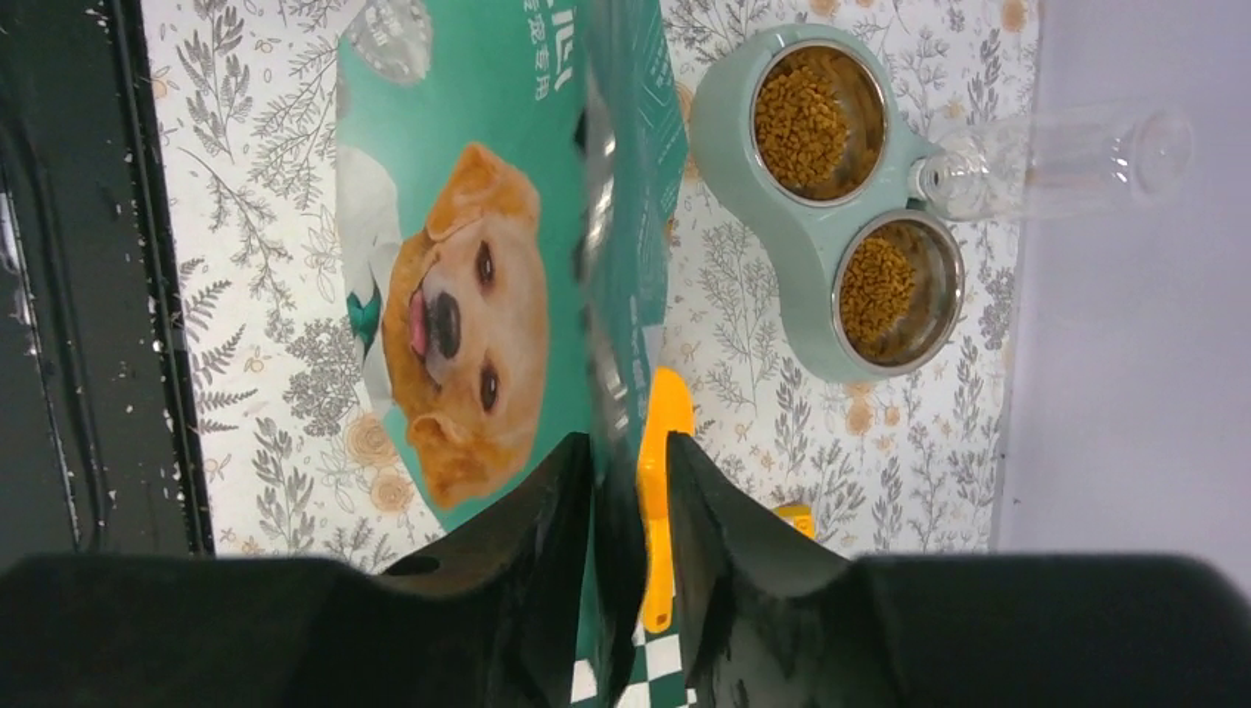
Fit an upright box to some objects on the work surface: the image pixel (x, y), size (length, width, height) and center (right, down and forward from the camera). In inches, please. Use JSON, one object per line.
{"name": "green double pet bowl", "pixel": [809, 239], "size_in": [11.5, 6.2, 2.1], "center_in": [6.6, -4.4, 20.2]}

